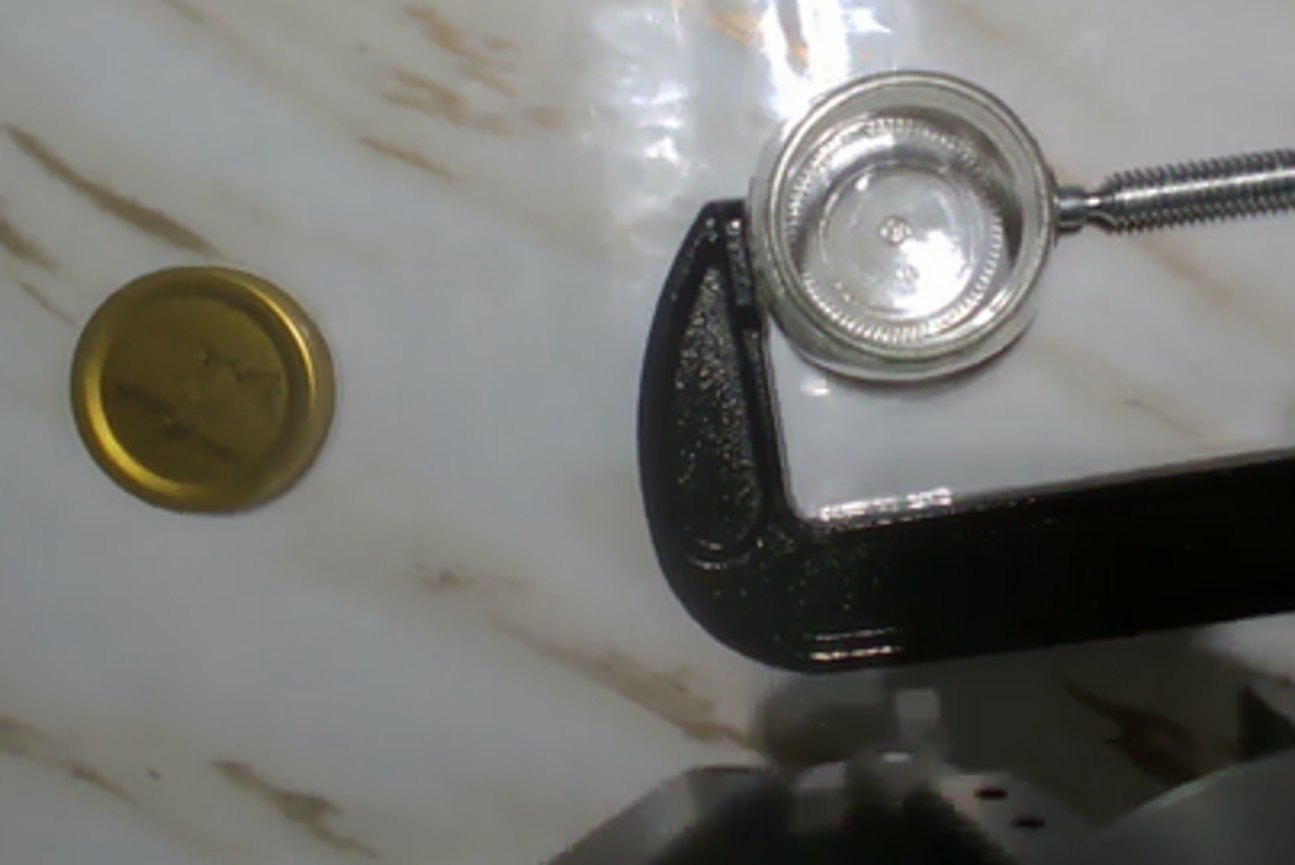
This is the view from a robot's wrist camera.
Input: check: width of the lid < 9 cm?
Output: Yes.
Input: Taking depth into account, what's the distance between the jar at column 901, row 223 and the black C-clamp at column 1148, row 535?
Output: About 11.6 cm.
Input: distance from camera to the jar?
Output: About 42.5 cm.
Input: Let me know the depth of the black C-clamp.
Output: About 42.1 cm.
